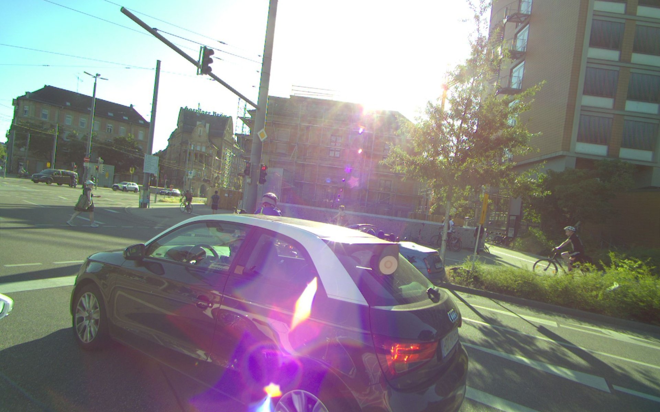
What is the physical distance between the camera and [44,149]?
65.5 metres

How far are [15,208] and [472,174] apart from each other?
18287 mm

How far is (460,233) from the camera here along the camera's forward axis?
65.9ft

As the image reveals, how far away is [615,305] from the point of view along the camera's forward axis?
772 centimetres

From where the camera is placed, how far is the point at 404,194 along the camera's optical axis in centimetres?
3751

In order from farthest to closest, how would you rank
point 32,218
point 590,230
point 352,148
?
1. point 352,148
2. point 590,230
3. point 32,218

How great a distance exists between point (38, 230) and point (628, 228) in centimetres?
3331

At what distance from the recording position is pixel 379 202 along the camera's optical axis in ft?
128

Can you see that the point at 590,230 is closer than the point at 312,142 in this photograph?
Yes

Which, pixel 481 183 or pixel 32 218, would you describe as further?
pixel 32 218

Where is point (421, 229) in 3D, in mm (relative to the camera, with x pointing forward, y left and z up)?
(20446, -5415, -831)

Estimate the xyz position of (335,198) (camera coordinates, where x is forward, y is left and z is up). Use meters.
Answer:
(44.32, -0.55, 2.14)

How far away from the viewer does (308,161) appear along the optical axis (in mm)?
38016

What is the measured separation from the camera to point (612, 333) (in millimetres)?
6534

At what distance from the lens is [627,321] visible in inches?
289

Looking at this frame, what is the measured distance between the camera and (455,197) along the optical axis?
11.2 m

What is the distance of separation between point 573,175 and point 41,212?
30813 millimetres

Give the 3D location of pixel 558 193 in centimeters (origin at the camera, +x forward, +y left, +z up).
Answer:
(2359, -1579, 143)

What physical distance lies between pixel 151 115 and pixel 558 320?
1048 inches

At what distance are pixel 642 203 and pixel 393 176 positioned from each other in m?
21.2

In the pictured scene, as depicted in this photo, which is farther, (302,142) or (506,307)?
(302,142)

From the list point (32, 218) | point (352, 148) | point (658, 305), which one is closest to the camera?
point (658, 305)

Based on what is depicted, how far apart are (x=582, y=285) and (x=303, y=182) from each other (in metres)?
30.6
